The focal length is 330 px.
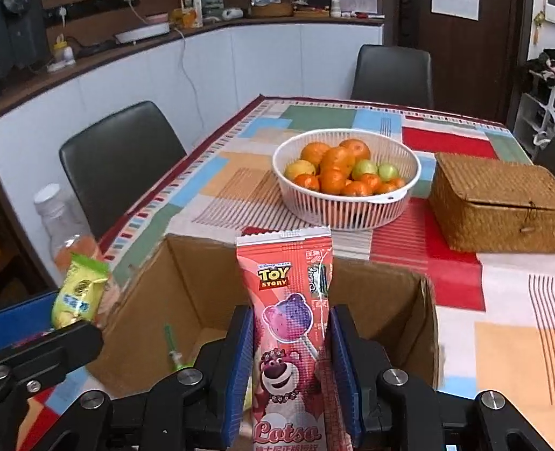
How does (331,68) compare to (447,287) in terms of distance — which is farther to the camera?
(331,68)

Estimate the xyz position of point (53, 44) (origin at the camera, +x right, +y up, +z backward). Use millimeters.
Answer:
(-1019, 809, -1076)

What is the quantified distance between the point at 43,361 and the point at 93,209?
77.8cm

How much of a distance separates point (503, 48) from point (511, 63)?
125 millimetres

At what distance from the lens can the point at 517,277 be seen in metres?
0.403

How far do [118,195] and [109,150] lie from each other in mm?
124

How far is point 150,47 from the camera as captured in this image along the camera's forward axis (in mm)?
1183

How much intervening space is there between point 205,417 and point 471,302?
0.427 metres

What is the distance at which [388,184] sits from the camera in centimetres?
52.9

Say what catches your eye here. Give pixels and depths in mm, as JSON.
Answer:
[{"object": "pink lollipop packet", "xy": [295, 371], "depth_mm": 108}]

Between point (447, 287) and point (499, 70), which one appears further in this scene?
point (499, 70)

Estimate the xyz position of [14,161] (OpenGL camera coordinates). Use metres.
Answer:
(-0.771, 0.186, -0.731)

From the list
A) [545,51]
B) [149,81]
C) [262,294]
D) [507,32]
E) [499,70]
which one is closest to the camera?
[262,294]

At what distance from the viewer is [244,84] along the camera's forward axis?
1968mm

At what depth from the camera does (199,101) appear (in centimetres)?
163.8

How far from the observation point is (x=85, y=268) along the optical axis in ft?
0.425

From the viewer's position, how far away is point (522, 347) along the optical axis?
0.316m

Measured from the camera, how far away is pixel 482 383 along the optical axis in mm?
294
